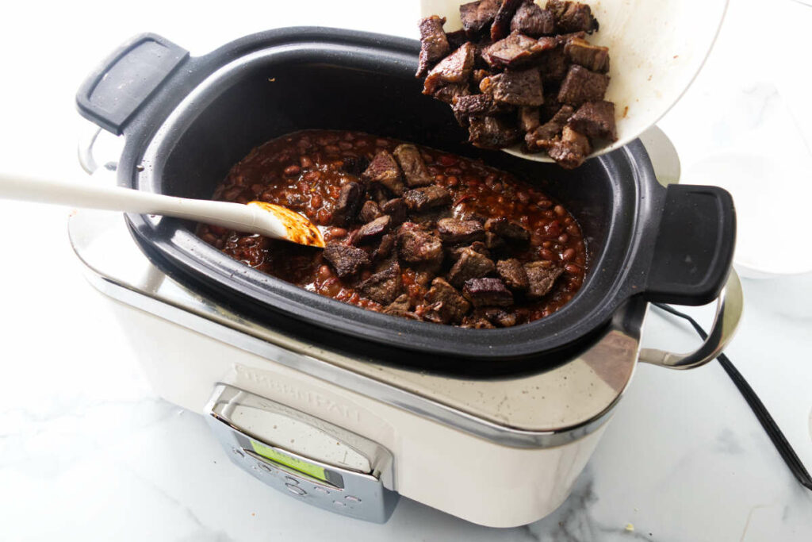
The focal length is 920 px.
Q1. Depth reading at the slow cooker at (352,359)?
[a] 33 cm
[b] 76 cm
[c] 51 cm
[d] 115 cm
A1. c

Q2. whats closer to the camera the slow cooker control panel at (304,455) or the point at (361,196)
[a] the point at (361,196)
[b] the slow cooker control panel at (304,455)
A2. b

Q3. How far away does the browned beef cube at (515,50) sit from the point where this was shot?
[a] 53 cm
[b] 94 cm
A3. a

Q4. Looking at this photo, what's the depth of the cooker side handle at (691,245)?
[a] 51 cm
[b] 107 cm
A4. a

